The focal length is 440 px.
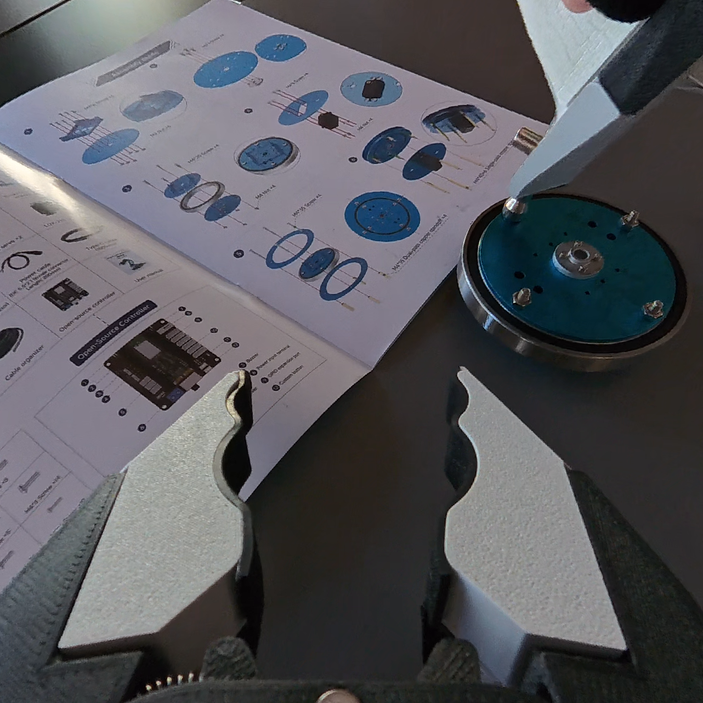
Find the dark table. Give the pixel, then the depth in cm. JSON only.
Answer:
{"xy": [676, 471], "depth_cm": 16.6}

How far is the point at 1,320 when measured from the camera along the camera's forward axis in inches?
7.27

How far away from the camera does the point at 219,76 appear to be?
0.32m

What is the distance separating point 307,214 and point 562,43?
5.27 inches

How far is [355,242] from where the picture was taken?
23.4 centimetres

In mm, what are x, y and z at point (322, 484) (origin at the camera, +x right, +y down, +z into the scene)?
(-11, 52, 162)

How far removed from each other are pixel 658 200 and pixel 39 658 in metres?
0.32

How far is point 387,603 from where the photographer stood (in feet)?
0.45

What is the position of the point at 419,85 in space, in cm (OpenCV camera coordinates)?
(4.5, -17.1, 31.9)

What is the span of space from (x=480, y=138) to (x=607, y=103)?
0.16 meters

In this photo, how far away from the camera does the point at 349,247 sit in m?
0.23

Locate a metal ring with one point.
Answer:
(578, 260)

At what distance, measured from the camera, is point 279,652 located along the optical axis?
12.9 cm

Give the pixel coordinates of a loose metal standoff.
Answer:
(527, 137)

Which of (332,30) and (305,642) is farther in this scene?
(332,30)

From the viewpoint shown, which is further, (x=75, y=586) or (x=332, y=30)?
(x=332, y=30)

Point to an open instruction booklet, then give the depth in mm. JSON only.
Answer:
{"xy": [82, 283], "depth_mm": 197}

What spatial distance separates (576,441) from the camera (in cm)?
17.3

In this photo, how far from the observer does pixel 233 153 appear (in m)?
0.27

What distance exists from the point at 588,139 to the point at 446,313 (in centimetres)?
8.5
